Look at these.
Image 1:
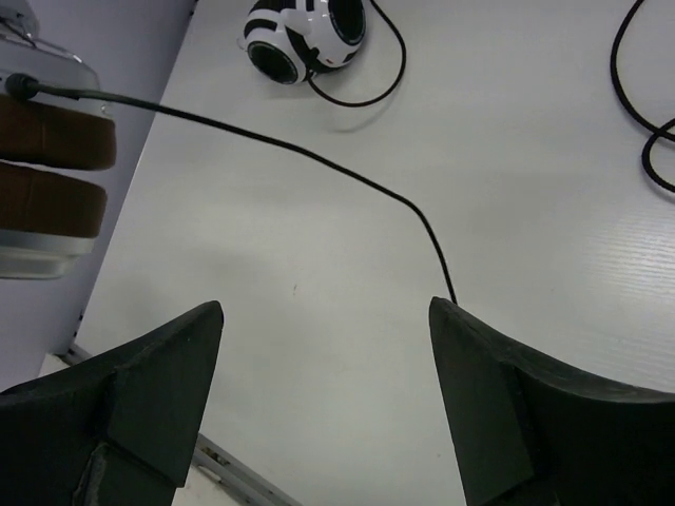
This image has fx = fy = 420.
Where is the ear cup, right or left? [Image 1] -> Left
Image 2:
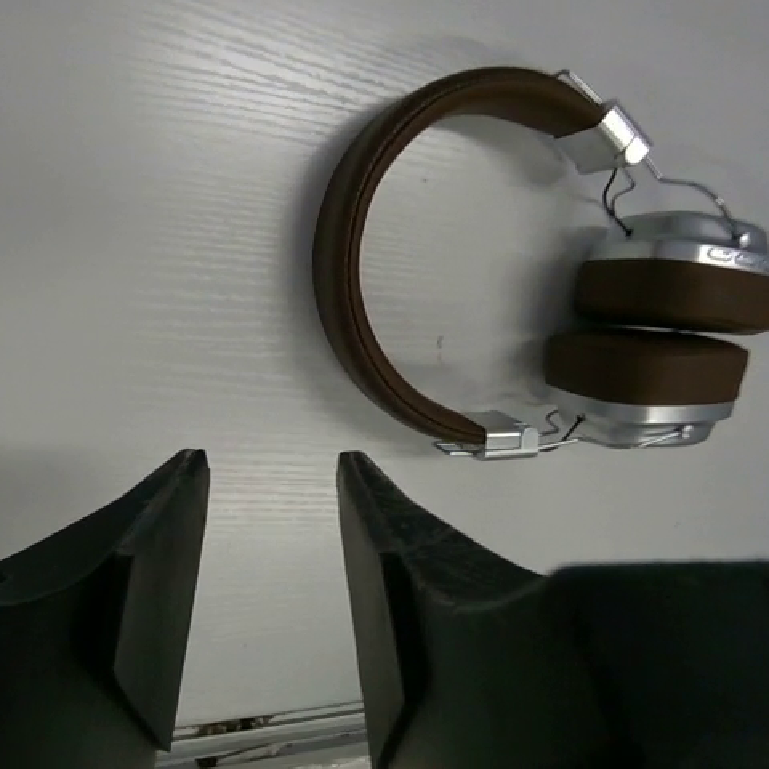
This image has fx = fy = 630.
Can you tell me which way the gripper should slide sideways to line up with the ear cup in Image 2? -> Right
